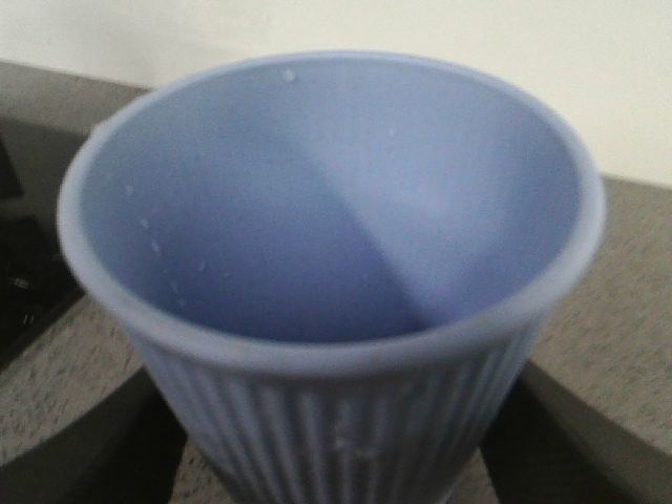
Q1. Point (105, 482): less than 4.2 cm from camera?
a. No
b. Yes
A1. a.

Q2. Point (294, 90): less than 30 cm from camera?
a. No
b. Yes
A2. b.

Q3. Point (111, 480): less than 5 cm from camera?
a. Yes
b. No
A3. b.

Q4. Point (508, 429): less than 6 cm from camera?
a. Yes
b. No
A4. b.

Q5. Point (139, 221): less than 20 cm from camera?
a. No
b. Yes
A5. b.

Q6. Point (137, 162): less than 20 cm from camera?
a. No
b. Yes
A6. b.

